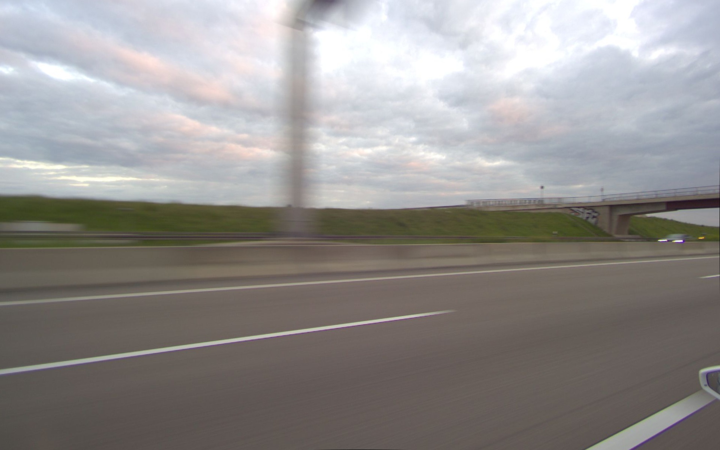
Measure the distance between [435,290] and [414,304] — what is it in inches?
65.7

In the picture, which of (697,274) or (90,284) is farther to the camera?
(697,274)

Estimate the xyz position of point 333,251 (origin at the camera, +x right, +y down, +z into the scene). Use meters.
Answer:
(-0.85, 0.68, 10.86)

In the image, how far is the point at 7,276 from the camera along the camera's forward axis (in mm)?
7208

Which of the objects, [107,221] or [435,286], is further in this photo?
[107,221]

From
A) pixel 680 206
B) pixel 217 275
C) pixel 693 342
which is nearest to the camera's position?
pixel 693 342

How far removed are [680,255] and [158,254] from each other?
26.8 meters

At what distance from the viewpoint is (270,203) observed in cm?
3797

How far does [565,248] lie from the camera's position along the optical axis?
1691cm

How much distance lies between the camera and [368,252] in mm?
11507

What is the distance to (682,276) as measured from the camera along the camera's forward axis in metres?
12.2

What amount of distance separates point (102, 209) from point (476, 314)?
1215 inches

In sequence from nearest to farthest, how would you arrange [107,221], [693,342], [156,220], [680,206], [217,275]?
1. [693,342]
2. [217,275]
3. [107,221]
4. [156,220]
5. [680,206]

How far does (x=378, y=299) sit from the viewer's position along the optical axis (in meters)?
7.41

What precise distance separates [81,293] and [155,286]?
4.25 ft

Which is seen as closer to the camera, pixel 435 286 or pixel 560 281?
pixel 435 286

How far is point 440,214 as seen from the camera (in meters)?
47.1

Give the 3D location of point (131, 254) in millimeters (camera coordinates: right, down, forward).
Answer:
(-5208, 570, 8309)

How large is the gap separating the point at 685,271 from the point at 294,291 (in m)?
14.3

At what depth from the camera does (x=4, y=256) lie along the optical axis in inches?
284

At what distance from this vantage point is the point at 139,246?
9.06m

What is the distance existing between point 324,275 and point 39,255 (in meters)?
6.17

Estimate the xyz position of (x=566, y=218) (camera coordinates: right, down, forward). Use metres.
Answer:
(33.81, -1.55, 61.21)
